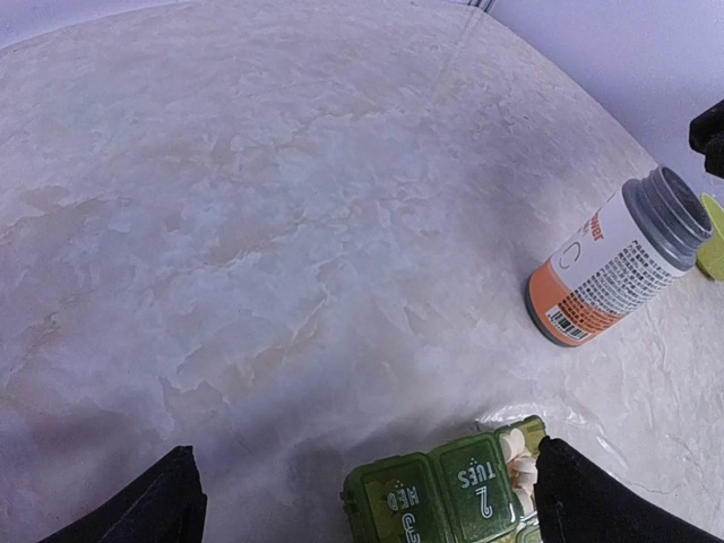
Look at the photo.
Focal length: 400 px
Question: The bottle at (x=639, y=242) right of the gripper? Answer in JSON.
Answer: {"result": true}

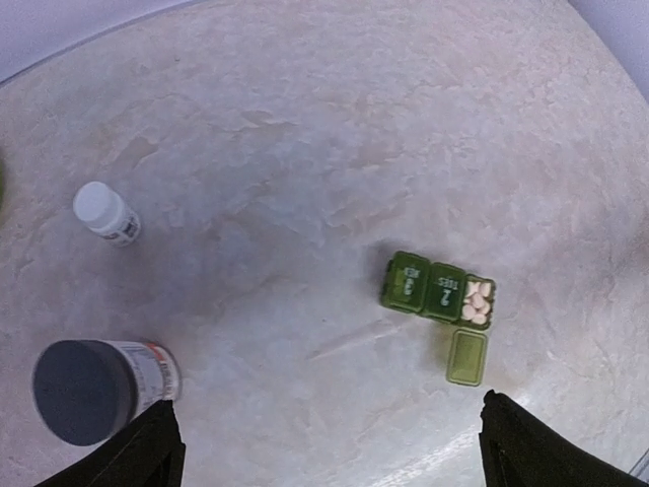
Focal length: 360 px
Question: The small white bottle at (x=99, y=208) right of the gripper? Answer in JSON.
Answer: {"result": false}

